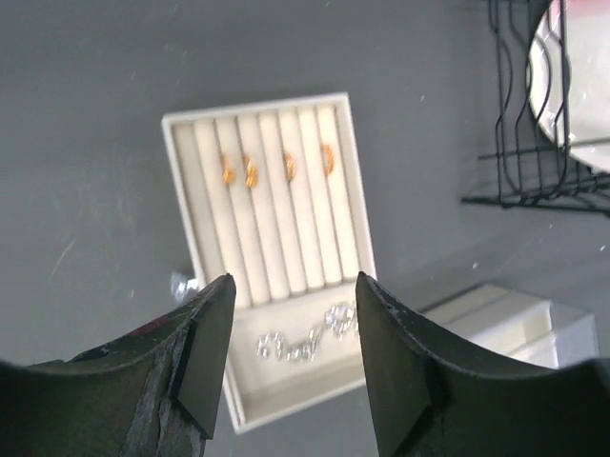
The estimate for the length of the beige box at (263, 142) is 230 millimetres.
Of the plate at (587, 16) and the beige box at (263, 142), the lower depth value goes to the beige box.
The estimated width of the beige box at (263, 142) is 134 millimetres.
